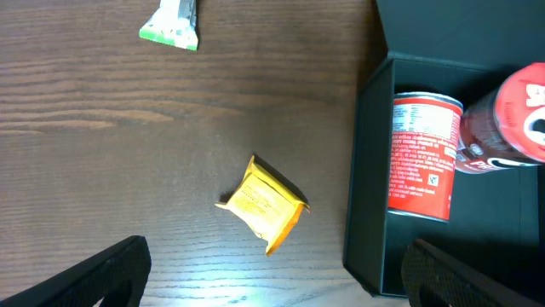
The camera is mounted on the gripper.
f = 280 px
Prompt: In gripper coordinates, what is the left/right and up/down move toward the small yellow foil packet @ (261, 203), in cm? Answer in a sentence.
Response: In the gripper frame, pointing the fingers straight at the small yellow foil packet @ (261, 203) calls for a shift of 1.1 centimeters to the left and 7.9 centimeters down.

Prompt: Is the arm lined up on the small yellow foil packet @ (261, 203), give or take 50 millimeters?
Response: No.

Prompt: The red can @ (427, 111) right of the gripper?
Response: Yes.

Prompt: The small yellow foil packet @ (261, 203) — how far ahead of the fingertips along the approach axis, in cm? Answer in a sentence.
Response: In the pointing direction, the distance still to close between the jaws and the small yellow foil packet @ (261, 203) is 13.6 centimeters.

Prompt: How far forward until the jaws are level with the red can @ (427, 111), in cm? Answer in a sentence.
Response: Along where the gripper points, the separation between its tips and the red can @ (427, 111) is 14.7 centimeters.

